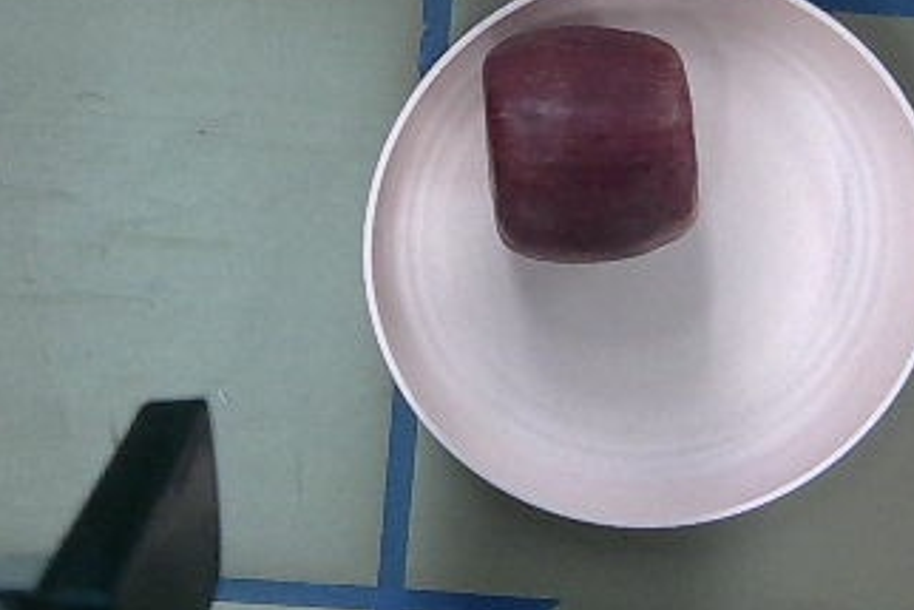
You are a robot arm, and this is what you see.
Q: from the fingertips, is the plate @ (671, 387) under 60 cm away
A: Yes.
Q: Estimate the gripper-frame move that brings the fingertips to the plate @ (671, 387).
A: 3.8 cm right, 12.3 cm down, 29.7 cm forward.
